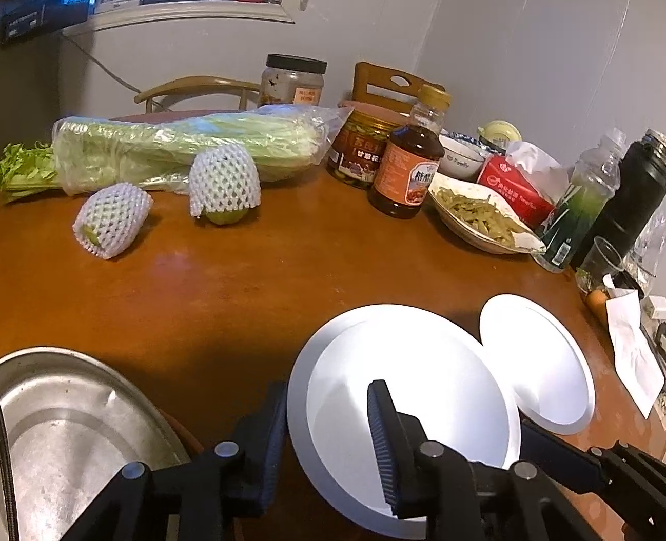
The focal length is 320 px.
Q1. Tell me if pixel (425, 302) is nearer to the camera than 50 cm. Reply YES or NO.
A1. YES

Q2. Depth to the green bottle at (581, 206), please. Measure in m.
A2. About 0.309 m from the camera.

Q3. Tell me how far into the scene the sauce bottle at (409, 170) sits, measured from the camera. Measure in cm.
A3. 30.8 cm or so.

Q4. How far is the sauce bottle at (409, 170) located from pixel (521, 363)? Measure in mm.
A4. That's roughly 213 mm.

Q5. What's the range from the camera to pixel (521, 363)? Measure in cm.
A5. Depth: 20.2 cm.

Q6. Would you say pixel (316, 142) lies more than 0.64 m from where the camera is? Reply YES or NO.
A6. NO

